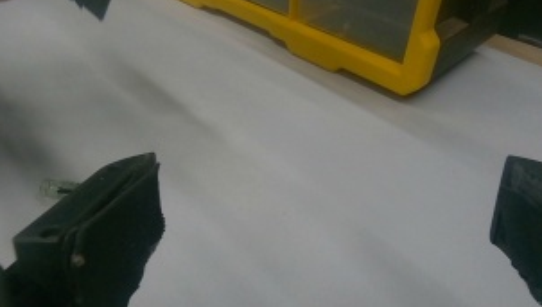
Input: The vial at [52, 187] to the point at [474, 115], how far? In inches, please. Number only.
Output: 11.2
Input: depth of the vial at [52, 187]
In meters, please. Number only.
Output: 0.214
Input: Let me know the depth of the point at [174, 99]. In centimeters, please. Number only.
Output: 29.4
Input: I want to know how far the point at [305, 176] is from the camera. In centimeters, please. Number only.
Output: 23.2
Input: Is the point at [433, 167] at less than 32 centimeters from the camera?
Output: yes
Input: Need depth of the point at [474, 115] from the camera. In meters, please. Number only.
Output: 0.287
